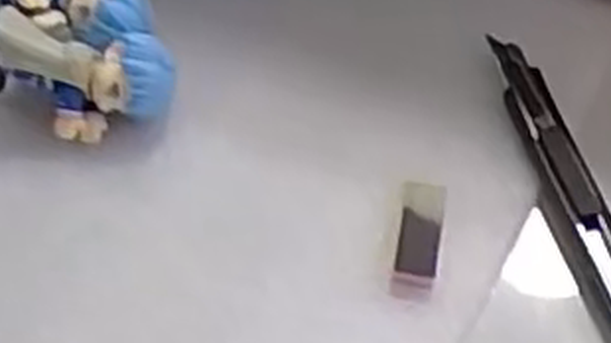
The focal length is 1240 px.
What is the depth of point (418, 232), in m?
0.386
